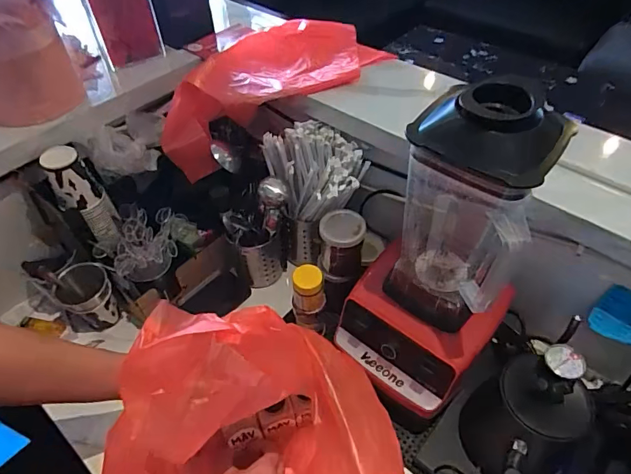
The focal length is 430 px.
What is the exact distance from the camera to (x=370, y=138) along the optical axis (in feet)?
2.172

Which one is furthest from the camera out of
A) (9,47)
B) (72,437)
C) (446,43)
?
(446,43)

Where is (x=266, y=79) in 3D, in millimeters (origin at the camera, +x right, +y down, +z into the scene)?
(-82, -264, 718)

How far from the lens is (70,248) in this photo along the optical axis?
69.7 centimetres

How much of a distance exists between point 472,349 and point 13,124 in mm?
744

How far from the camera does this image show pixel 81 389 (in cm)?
46.0

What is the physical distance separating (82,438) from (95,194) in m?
0.380

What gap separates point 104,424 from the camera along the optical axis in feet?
2.166

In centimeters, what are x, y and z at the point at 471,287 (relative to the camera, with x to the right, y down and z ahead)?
(18.0, 5.8, 49.2)

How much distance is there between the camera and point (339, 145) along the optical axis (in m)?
0.683

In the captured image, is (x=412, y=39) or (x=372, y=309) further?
(x=412, y=39)

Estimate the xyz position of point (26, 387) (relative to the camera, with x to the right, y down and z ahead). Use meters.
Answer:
(-0.289, 0.150, 0.426)

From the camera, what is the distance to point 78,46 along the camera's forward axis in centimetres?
76.9

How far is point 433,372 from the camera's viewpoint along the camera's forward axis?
22.43 inches

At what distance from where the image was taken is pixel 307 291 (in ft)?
2.040

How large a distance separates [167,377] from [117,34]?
0.669 m

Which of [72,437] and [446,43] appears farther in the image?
[446,43]

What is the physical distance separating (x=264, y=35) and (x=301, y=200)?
1.029ft

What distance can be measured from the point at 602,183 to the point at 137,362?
57.2 cm

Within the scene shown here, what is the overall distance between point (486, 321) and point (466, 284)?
0.284 ft

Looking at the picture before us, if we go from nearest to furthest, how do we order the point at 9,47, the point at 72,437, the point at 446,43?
1. the point at 9,47
2. the point at 72,437
3. the point at 446,43

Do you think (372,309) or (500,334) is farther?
(500,334)

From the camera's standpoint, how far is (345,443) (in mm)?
405
